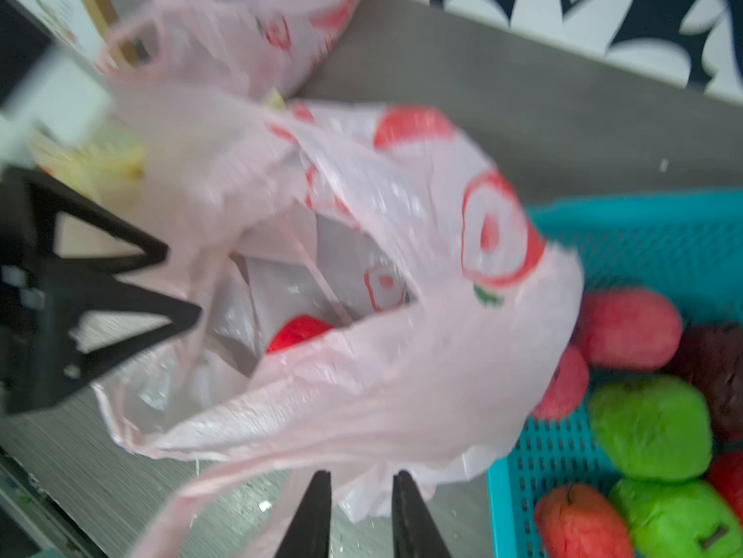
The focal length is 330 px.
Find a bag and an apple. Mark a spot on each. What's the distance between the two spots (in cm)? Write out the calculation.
Bag: at (249, 47), depth ~ 34.8 cm
Apple: at (684, 524), depth ~ 21.9 cm
Offset across the image ~ 51.3 cm
Depth offset = 34.8 - 21.9 = 12.9 cm
Total distance = sqrt(offset across the image**2 + depth offset**2) = sqrt(51.3**2 + 12.9**2) = 52.9 cm
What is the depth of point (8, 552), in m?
0.324
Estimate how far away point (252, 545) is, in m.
0.298
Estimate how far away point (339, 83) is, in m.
0.444
